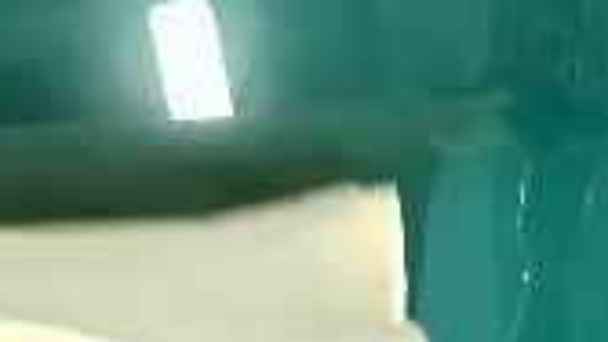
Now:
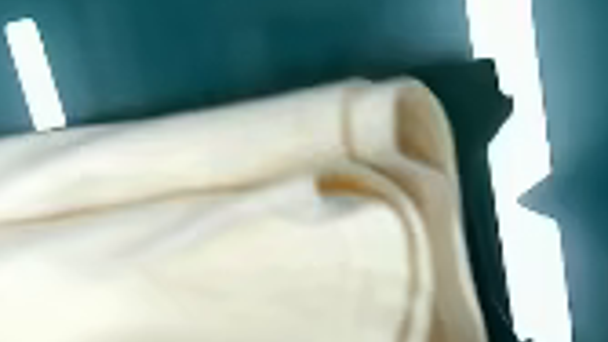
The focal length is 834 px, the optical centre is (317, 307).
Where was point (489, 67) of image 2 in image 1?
[427, 147]
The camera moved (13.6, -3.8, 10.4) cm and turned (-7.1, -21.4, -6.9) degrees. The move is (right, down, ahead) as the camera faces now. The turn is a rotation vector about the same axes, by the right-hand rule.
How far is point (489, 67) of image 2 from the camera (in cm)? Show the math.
Same point in image 1: (427, 147)
Lens distortion: small
Without the rotation = (427, 147) rotated by (7.1, 21.4, 6.9) degrees = (818, 43)
Parallax in x = 818 − 489 = 329 px
Pixels from centre = 818 − 317 = 501 px
Depth = (focal length × move right − pixels from centre × move ahead) / parallax = (834 × 13.6 − 501 × 10.4) / 329 = (11342.4 − 5210.4) / 329 = 6132 / 329 = 18.6 cm
